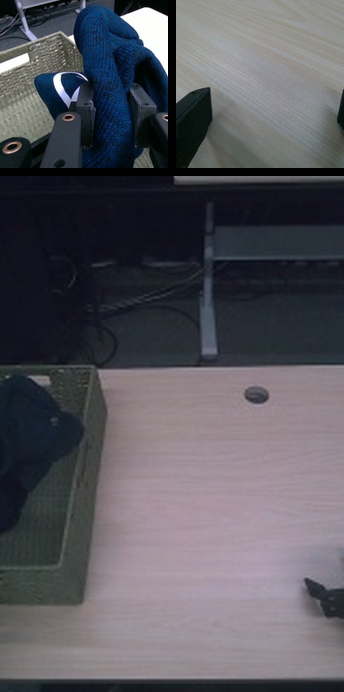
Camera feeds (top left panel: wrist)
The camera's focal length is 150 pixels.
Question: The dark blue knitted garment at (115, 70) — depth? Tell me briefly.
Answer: The range from the camera to the dark blue knitted garment at (115, 70) is 89 millimeters.

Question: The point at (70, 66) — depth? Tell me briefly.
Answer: The range from the camera to the point at (70, 66) is 417 millimeters.

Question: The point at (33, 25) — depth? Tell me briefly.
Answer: The range from the camera to the point at (33, 25) is 1856 millimeters.

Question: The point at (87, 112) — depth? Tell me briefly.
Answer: The range from the camera to the point at (87, 112) is 75 millimeters.

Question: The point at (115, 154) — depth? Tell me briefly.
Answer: The range from the camera to the point at (115, 154) is 76 millimeters.

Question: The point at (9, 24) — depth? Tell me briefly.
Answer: The range from the camera to the point at (9, 24) is 1793 millimeters.

